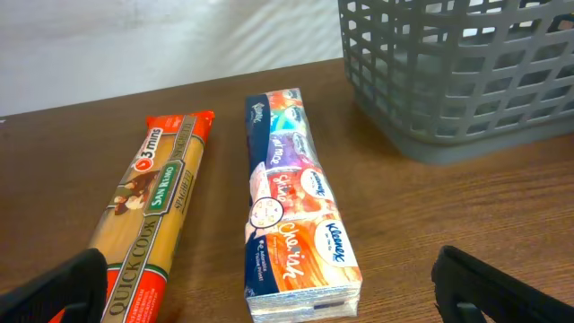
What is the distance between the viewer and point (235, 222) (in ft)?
0.950

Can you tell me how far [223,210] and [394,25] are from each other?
0.240 metres

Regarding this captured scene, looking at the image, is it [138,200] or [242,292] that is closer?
[242,292]

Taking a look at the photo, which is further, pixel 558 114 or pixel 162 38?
pixel 162 38

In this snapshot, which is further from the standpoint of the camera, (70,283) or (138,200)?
(138,200)

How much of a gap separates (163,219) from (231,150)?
14.8 cm

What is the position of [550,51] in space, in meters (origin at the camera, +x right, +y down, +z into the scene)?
(0.211, -0.089, 0.232)

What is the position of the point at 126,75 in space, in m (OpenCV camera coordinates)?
(-0.300, -0.161, 0.536)

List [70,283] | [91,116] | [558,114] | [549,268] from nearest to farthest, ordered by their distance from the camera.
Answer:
[70,283] → [549,268] → [558,114] → [91,116]

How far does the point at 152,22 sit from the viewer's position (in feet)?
1.619

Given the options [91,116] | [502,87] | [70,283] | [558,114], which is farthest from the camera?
[91,116]

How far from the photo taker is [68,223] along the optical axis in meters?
0.313

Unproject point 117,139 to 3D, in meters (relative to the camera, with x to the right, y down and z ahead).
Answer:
(-0.258, -0.035, 0.438)

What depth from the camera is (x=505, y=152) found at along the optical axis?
1.063 ft

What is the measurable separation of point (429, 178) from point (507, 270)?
0.357 feet

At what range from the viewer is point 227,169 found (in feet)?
1.168

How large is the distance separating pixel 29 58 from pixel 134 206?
1.403ft

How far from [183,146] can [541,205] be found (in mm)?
370

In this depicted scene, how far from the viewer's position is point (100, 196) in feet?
1.125

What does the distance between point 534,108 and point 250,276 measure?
301 millimetres

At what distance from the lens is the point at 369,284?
0.227 m

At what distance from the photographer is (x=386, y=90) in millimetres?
320

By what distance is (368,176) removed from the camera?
1.050 feet
